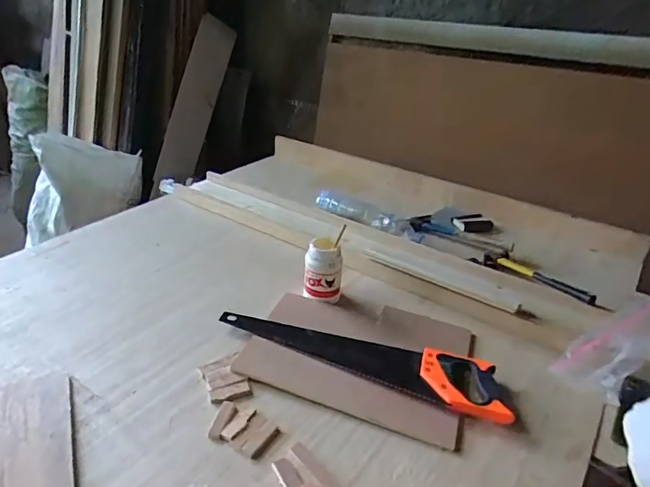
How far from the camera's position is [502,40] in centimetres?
155.3

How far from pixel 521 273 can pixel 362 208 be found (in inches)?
16.30

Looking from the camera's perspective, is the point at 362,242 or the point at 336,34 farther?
the point at 336,34

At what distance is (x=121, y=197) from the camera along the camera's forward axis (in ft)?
6.56

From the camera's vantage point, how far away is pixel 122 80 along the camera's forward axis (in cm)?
220.5

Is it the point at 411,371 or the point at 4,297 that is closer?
the point at 411,371

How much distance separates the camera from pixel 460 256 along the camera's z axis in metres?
1.15

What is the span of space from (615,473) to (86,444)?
77.4 centimetres

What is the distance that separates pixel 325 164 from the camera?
5.277ft

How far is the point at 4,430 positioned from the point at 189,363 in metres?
0.29

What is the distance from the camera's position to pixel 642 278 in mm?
1181

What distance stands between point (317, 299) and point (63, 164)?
1423 mm

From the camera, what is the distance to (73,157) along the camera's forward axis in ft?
6.04

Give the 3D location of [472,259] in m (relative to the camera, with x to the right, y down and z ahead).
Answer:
(0.343, 0.037, 1.135)

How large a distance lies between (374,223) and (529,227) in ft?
1.29

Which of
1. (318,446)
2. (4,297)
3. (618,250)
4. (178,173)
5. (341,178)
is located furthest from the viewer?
(178,173)

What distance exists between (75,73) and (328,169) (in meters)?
1.44

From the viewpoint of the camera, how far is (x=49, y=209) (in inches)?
76.26

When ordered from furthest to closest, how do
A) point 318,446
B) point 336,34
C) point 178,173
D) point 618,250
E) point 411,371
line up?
point 178,173
point 336,34
point 618,250
point 411,371
point 318,446

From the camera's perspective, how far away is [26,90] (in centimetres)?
223.9

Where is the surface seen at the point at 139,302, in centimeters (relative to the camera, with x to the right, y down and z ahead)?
(-40.1, 12.7, 100.0)

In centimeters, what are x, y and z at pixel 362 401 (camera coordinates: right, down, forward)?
(5.9, 25.7, 77.4)

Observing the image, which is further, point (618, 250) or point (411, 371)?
point (618, 250)
